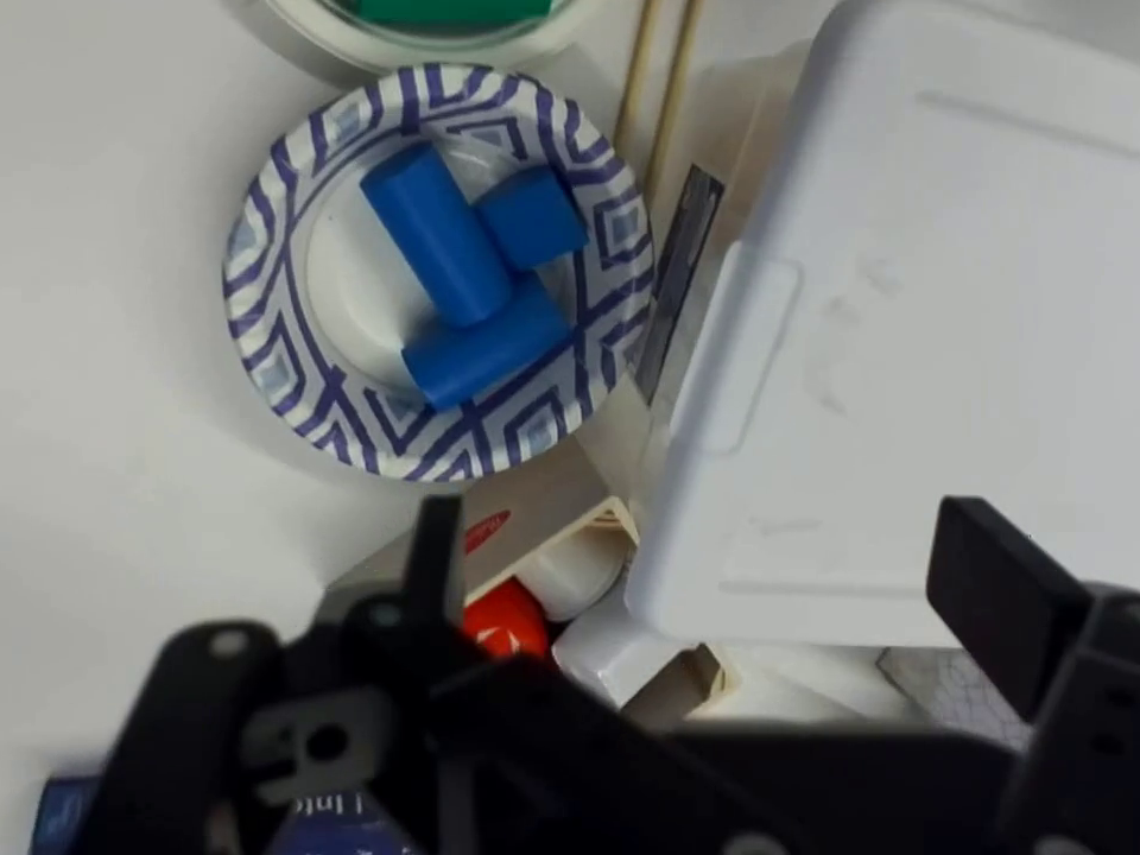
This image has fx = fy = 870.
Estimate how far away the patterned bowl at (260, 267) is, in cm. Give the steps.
True span ≈ 14.7 cm
Opposite edges: (248, 378), (632, 172)
Span in pixels = √((632 − 248)² + (378 − 172)²) = 436 px
Depth = focal length × true span ÷ span in pixels = 870 × 14.7 ÷ 436 = 29.3 cm
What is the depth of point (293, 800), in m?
0.115
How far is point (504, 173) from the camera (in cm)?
31.7
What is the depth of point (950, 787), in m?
0.087
